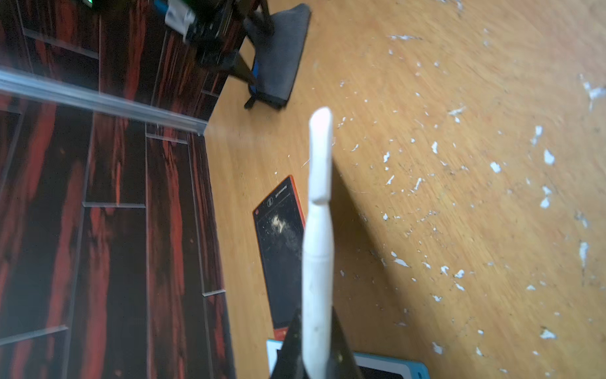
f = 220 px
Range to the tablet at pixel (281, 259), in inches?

Estimated at 14 in.

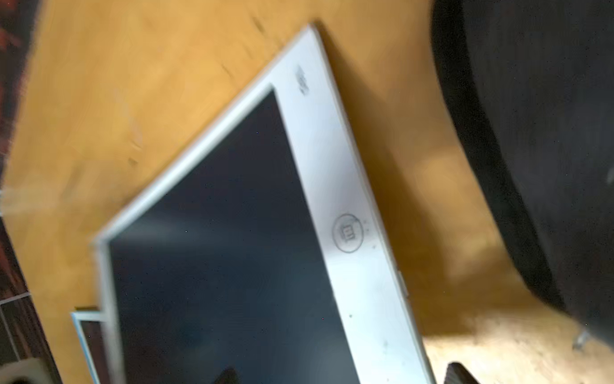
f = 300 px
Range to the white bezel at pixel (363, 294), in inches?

Estimated at 4 in.

